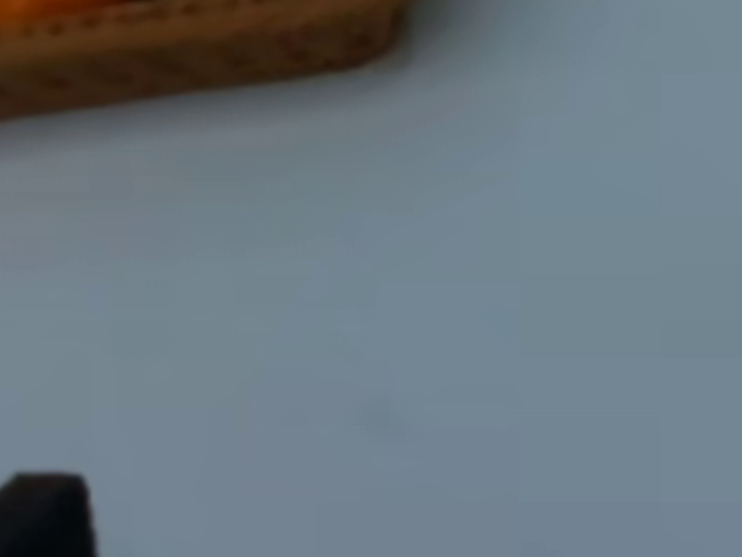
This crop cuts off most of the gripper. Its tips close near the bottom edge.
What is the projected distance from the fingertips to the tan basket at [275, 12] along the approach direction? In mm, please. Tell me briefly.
Approx. 364mm.
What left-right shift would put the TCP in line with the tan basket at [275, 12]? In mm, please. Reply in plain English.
88mm to the left to line up with the tan basket at [275, 12].
